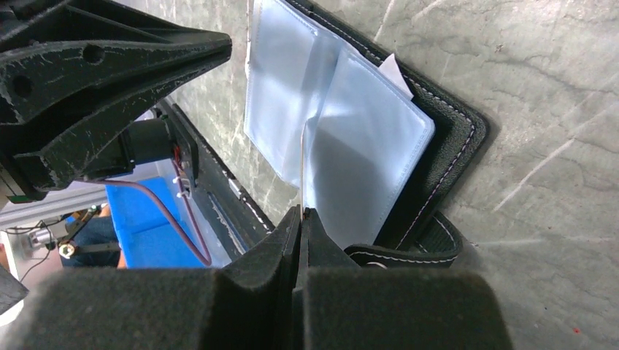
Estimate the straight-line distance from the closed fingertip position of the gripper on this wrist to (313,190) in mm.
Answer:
31

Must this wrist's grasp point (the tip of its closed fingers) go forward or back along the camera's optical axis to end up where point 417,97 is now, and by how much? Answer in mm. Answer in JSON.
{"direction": "back", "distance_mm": 34}

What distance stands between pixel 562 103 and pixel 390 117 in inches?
2.14

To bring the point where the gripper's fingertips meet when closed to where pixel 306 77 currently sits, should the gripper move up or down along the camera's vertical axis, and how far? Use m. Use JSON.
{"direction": "up", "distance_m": 0.066}

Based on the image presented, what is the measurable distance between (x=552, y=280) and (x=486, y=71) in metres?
0.066

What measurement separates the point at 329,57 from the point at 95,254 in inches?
60.39

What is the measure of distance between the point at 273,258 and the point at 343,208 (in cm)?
7.9

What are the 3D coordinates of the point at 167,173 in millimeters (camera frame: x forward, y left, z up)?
(629, 294, 1)

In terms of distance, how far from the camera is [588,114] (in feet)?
0.256

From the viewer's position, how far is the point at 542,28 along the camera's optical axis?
8.2 centimetres

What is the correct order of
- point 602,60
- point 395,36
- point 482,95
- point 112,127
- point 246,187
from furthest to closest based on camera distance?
point 246,187 → point 112,127 → point 395,36 → point 482,95 → point 602,60

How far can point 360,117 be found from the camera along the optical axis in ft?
0.448

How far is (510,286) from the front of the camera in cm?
10.6

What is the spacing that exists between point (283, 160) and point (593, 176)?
5.72 inches

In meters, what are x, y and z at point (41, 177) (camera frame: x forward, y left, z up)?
(0.127, 0.111, -0.002)

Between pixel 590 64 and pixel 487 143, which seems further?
pixel 487 143

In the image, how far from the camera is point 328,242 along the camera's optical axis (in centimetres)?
9.8

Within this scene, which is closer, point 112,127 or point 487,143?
point 487,143

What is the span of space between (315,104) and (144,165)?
25.14 inches

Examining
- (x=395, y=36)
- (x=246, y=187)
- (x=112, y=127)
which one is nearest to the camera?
(x=395, y=36)

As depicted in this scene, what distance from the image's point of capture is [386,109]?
12.4 centimetres

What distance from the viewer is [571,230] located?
0.087 meters

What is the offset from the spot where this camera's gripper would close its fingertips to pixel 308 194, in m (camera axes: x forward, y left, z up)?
(0.034, -0.002, 0.007)

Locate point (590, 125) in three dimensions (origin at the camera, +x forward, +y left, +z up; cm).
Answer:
(7.8, -6.9, 1.2)

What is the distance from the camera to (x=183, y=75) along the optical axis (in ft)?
0.578

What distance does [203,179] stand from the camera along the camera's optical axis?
0.416m

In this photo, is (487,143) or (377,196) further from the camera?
(377,196)
